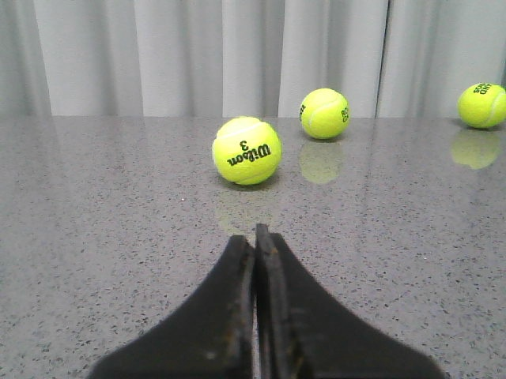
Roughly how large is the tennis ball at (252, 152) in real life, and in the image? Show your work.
True size: about 6.9 cm
Opposite edges: (215, 139), (279, 163)
Size in the image = sqrt((279 - 215)^2 + (163 - 139)^2) = 68 px
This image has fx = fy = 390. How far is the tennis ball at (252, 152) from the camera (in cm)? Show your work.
Depth = focal length * true size / size in the image = 390 * 6.9 / 68 = 39.6 cm
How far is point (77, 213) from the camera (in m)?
0.355
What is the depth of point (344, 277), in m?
0.265
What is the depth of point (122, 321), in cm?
22.9
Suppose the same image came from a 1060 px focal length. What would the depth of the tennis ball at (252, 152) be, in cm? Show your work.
Depth = focal length * true size / size in the image = 1060 * 6.9 / 68 = 107.6 cm
